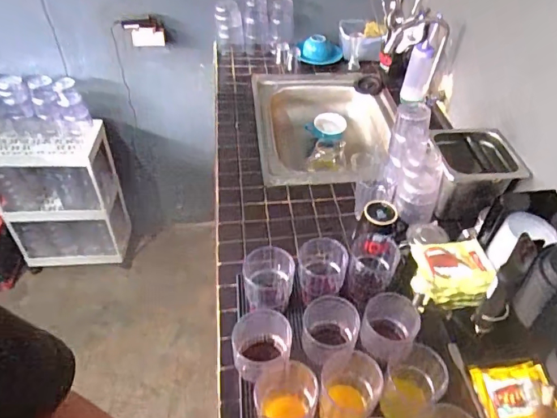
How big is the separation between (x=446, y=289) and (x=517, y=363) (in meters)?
0.14

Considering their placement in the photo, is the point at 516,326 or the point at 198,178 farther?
the point at 198,178

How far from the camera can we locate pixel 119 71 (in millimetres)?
1634

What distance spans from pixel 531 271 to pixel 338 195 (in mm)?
498

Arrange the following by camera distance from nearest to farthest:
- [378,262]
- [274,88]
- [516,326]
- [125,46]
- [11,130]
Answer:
[516,326] < [378,262] < [274,88] < [125,46] < [11,130]

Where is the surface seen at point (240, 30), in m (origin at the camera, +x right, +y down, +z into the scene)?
(-0.128, -0.610, 1.527)

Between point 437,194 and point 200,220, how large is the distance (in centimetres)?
142.7

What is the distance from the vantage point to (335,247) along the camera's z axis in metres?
0.74

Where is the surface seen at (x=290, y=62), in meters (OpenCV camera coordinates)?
(0.042, -0.491, 1.482)

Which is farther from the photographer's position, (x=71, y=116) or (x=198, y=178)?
(x=198, y=178)

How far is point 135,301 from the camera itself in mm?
1892

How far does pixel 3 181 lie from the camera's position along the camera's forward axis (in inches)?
67.99

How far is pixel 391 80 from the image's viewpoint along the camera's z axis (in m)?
1.38

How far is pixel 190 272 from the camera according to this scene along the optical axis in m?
1.99

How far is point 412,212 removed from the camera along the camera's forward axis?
90.1 centimetres

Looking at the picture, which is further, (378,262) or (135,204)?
(135,204)

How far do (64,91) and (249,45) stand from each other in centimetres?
63.3

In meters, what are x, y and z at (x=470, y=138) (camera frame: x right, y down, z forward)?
(0.422, -0.155, 0.948)

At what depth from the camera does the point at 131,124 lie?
1.81 m

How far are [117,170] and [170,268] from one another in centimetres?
46.8

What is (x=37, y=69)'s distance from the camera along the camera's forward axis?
177.6 cm

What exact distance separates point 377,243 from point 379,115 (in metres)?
0.73

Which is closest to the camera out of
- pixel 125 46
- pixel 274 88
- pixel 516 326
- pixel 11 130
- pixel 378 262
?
pixel 516 326
